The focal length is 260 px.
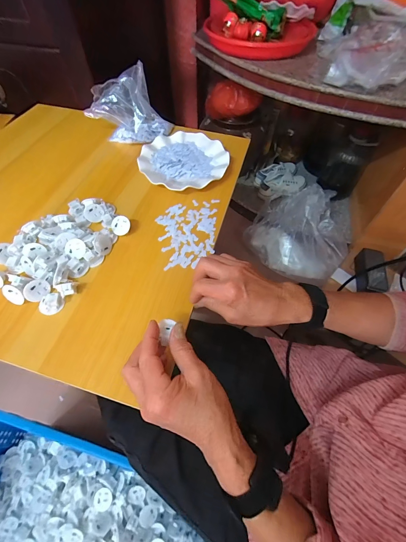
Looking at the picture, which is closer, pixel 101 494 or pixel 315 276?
pixel 101 494

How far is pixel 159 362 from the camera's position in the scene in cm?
26.9

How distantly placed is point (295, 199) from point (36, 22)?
85.8 cm

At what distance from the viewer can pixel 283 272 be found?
3.385 feet

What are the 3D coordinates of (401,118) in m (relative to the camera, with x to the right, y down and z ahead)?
(0.517, -0.398, 0.647)

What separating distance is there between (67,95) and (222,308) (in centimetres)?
73.2

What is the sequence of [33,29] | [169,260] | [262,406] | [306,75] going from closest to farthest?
1. [169,260]
2. [262,406]
3. [33,29]
4. [306,75]

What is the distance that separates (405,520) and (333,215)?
1.092 m

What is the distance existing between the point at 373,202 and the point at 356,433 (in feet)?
3.448

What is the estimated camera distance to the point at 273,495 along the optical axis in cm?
25.4

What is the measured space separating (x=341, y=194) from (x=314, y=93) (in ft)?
1.864

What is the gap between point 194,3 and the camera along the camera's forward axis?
0.838 metres

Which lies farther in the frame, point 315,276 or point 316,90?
point 315,276

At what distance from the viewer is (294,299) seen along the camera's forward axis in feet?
1.077

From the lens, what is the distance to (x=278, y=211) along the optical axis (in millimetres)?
977

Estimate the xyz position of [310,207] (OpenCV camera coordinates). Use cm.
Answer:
(38.0, -22.6, 89.9)

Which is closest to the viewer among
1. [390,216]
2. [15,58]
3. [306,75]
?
[15,58]

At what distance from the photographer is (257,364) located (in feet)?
1.644

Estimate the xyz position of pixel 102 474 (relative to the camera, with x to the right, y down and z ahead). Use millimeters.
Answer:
(-197, 396, 533)

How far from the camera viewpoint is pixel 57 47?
56.7 cm

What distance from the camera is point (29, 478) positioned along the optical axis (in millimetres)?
578

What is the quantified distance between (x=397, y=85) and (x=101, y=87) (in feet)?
2.399

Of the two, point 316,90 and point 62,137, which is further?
point 316,90
